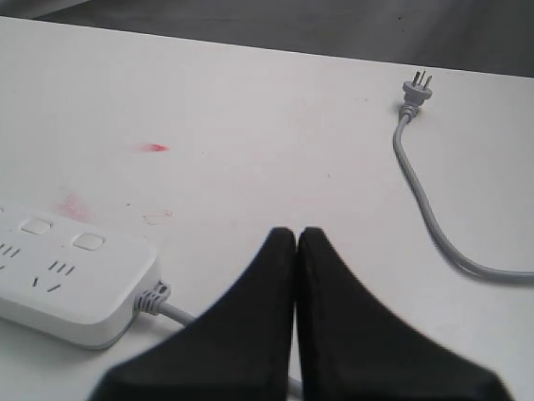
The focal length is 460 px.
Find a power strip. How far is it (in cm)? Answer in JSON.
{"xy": [67, 278], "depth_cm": 29.0}
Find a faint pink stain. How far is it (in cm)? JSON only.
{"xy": [71, 207], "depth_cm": 38.4}
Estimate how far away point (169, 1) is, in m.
1.202
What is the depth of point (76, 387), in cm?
26.5
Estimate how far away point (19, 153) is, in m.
0.442
